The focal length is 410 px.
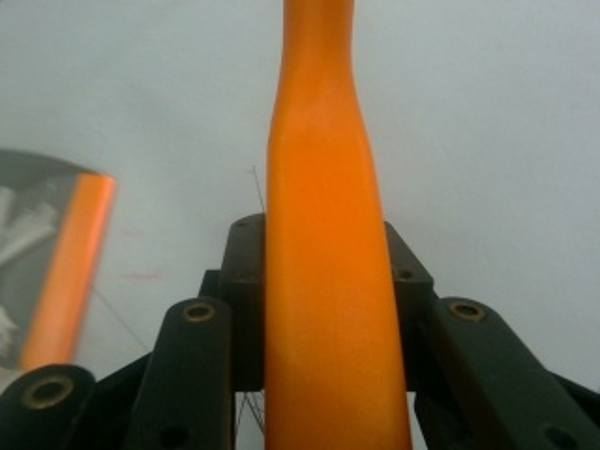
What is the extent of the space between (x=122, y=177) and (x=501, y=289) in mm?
183

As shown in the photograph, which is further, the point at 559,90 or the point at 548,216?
the point at 559,90

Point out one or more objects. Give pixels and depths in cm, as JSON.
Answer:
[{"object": "orange handle", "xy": [323, 233], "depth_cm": 8.0}]

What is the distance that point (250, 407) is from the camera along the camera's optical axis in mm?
141

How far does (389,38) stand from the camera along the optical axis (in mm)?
235

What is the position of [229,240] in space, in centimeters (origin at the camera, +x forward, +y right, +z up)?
(9.3, -1.6, -0.4)

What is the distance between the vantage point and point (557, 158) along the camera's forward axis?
185 mm

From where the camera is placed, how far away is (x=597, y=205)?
0.173 meters

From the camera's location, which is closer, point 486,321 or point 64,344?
point 486,321

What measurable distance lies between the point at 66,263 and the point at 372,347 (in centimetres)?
16.3

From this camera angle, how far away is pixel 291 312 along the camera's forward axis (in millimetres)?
73

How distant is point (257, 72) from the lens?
233 millimetres

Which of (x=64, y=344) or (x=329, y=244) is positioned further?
(x=64, y=344)

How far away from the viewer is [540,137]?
0.191 m

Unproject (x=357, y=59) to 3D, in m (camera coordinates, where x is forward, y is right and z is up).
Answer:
(0.229, 0.031, 0.092)

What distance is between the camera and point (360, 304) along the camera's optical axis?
2.88 inches

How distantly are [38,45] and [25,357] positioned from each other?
225mm

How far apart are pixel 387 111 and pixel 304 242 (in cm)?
14.9
